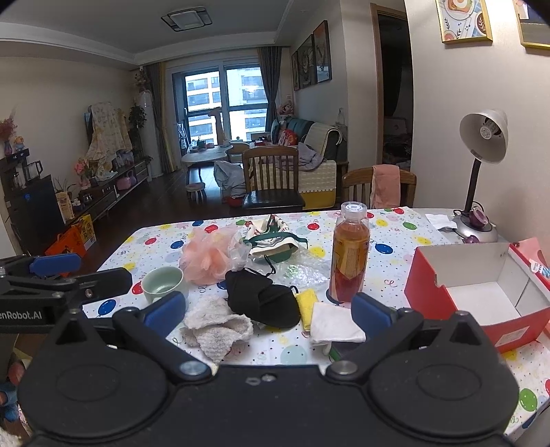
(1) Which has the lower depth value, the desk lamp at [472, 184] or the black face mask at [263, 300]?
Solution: the black face mask
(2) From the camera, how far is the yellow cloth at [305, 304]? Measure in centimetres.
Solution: 41.3 centimetres
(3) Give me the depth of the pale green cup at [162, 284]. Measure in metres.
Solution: 0.462 metres
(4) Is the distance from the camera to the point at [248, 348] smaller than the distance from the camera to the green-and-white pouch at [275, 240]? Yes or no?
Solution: yes
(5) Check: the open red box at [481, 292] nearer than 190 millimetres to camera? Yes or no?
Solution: no
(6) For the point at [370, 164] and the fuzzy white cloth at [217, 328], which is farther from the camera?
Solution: the point at [370, 164]
